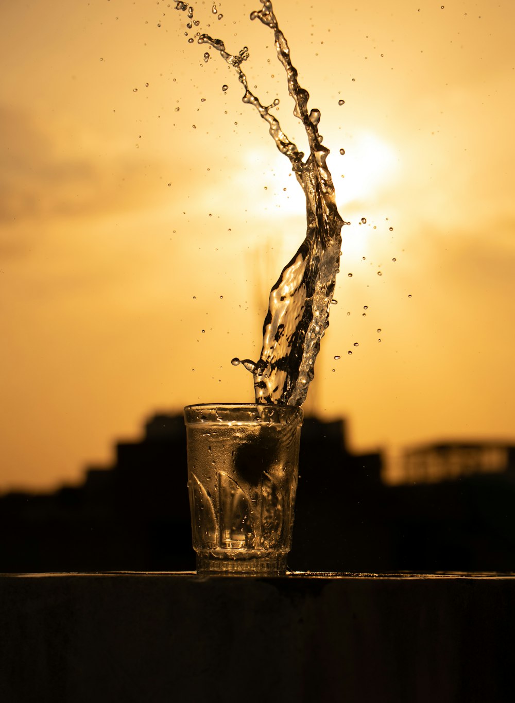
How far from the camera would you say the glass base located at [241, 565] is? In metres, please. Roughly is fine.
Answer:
~0.77 m.
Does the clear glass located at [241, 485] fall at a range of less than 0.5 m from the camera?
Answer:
Nope.
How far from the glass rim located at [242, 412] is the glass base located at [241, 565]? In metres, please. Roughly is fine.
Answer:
~0.09 m.
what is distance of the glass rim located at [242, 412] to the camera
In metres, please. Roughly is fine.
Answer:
~0.77 m.
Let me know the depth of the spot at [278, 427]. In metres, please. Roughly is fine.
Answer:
~0.78 m.
